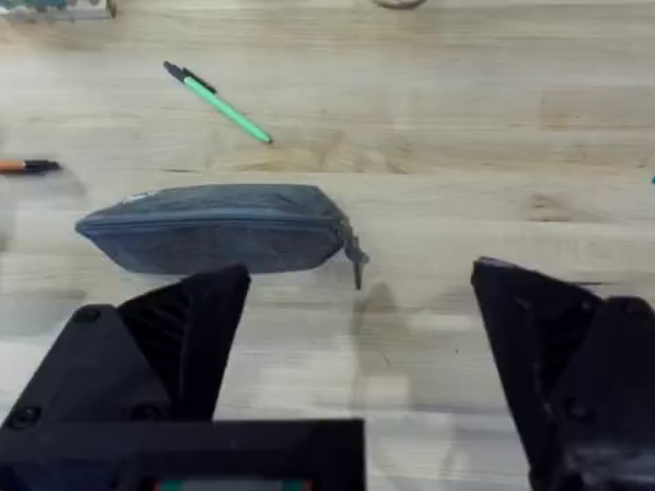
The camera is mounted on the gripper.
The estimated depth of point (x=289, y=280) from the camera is 49.1 cm.
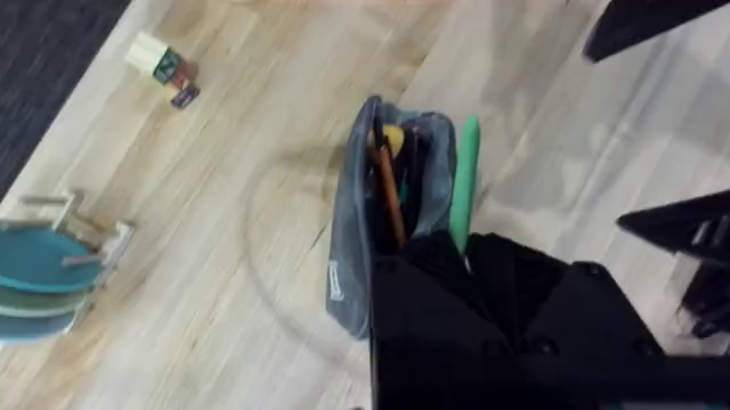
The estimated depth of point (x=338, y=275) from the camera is 40.3 cm.
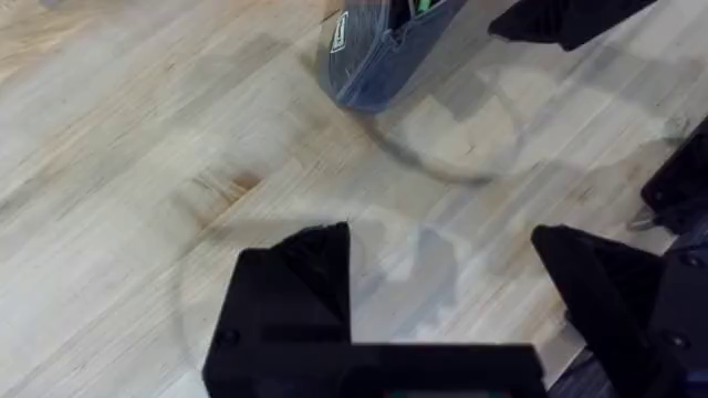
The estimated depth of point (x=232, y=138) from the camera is 40.5 cm.
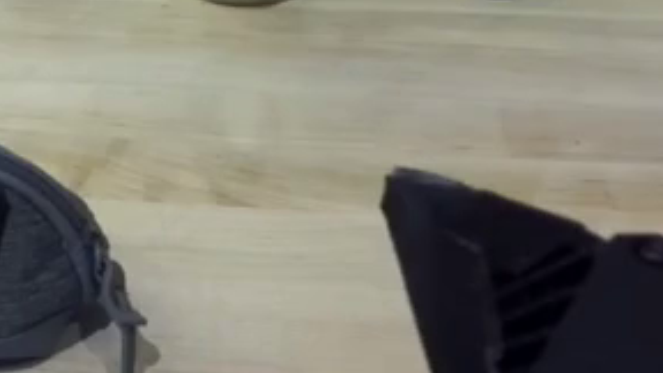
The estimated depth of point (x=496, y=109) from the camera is 47.6 cm.
